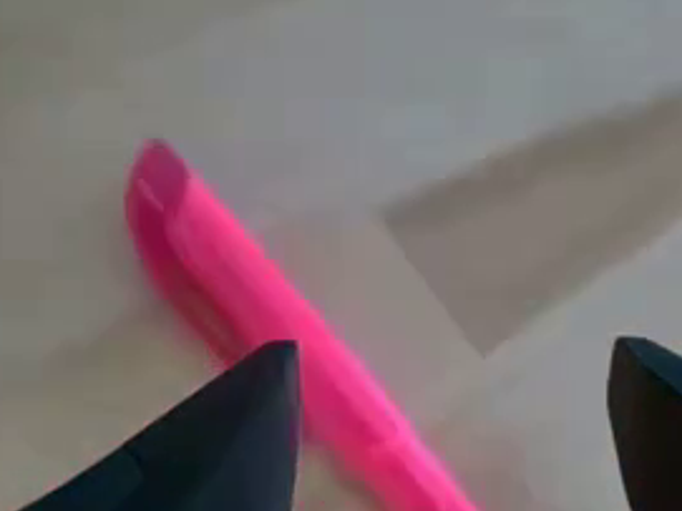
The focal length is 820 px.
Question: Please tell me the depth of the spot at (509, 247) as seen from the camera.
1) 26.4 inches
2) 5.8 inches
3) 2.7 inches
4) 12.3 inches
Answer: 2

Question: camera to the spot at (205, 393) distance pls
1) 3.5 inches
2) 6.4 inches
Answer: 1

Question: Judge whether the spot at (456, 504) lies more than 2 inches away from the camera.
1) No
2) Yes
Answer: 2

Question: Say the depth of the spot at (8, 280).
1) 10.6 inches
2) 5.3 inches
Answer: 2

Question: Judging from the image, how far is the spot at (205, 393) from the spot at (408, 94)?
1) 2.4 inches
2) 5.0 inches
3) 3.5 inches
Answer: 3

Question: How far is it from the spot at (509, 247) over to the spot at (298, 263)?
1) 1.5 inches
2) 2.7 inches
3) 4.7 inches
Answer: 1

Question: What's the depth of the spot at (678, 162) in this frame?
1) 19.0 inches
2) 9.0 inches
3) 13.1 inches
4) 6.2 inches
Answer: 4

